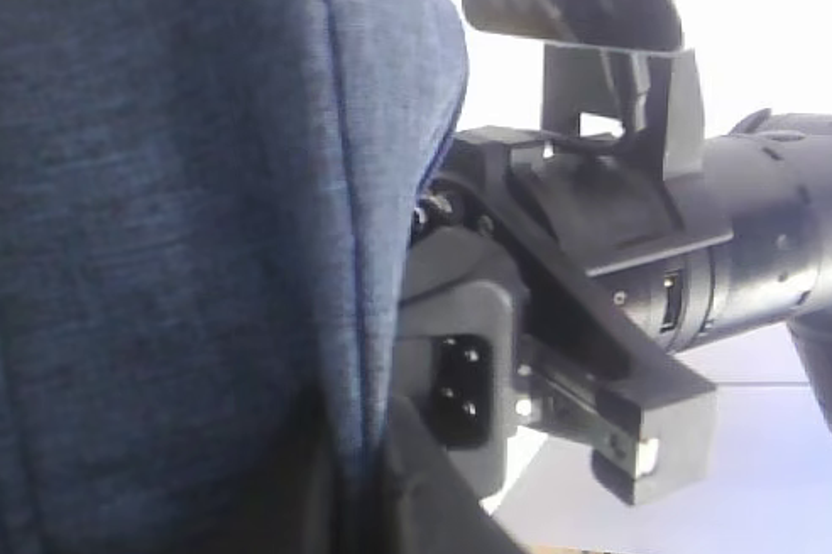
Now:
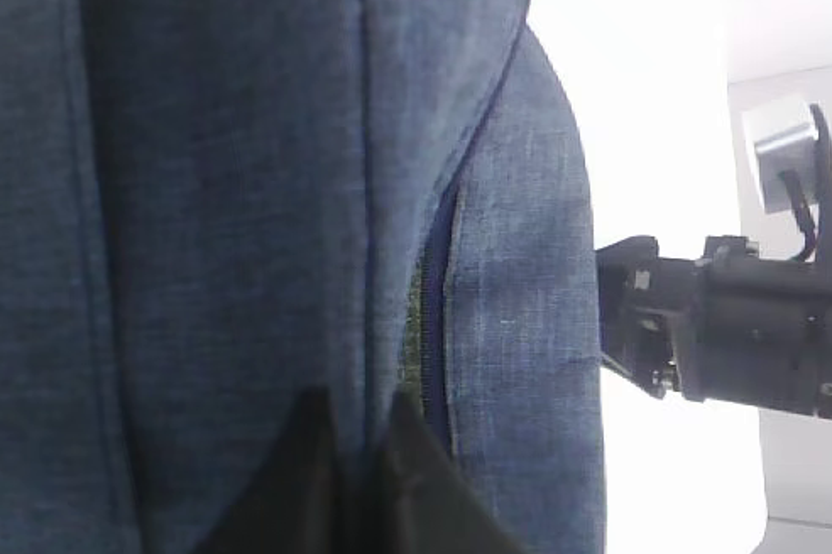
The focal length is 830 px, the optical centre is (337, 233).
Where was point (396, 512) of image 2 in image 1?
on the gripper
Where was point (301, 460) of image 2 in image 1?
on the gripper
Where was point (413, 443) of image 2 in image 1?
on the gripper
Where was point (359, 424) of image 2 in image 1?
on the gripper
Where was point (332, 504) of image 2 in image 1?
on the gripper
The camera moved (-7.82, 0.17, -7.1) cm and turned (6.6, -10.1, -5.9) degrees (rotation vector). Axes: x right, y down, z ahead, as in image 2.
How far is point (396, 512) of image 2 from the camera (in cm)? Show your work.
Same point in image 1: it moves with the camera, so can't triangulate
Depth by eye ~ 8.5 cm
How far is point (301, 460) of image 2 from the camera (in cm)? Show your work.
Same point in image 1: it moves with the camera, so can't triangulate
Depth by eye ~ 9.5 cm
